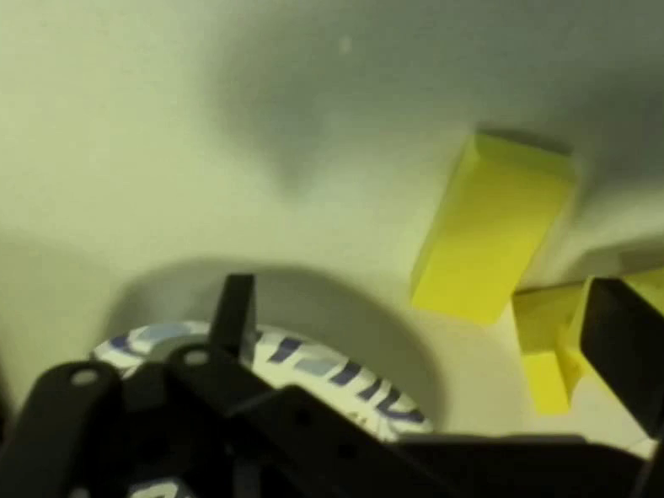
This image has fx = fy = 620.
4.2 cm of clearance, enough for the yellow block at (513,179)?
yes
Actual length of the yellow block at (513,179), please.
About 6.0 cm, I think.
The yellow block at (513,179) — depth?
I'd estimate 17.2 cm.
